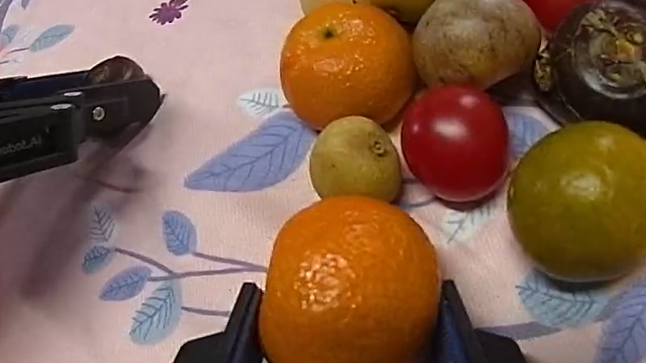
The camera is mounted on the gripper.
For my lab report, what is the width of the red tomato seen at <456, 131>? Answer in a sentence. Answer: My estimate is 29 mm.
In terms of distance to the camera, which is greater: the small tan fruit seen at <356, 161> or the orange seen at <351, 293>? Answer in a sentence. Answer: The small tan fruit, it's more distant.
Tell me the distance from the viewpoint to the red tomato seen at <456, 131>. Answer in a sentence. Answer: The depth is 130 mm.
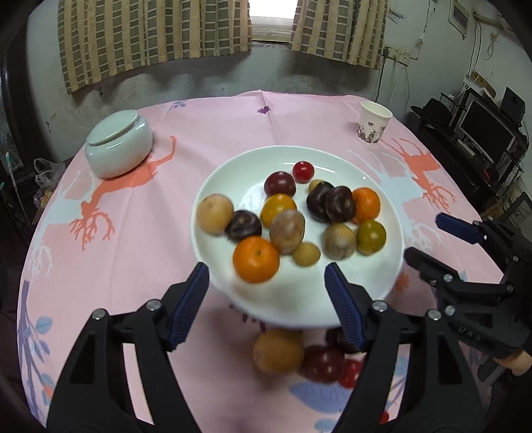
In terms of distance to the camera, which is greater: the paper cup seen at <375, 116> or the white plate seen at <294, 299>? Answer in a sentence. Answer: The paper cup, it's more distant.
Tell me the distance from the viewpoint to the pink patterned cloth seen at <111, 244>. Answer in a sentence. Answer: The depth is 209 mm.
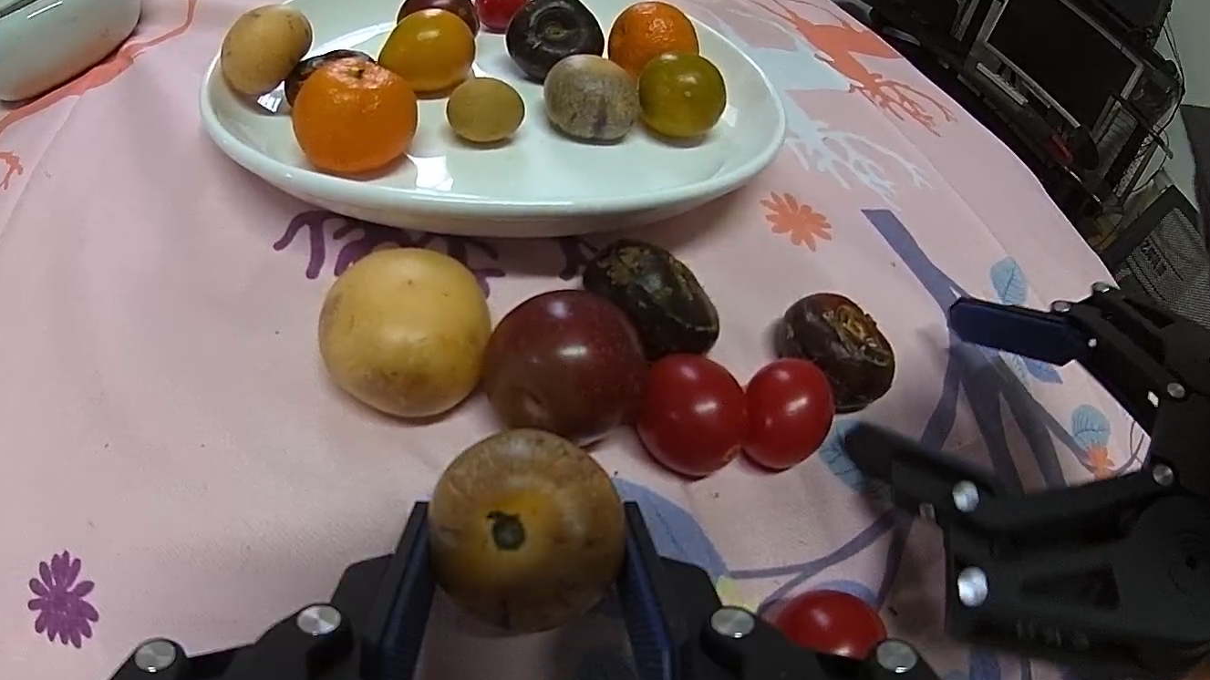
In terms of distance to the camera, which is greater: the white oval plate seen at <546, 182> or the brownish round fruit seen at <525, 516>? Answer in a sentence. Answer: The white oval plate, it's more distant.
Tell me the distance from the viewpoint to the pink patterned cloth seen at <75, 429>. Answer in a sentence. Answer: The depth is 129 mm.
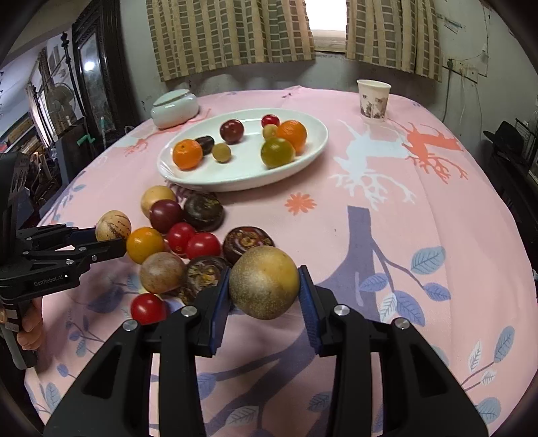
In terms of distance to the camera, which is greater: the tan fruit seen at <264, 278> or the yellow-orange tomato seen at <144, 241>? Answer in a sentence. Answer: The yellow-orange tomato, it's more distant.
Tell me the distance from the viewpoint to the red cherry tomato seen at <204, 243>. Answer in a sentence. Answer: The depth is 166 mm.
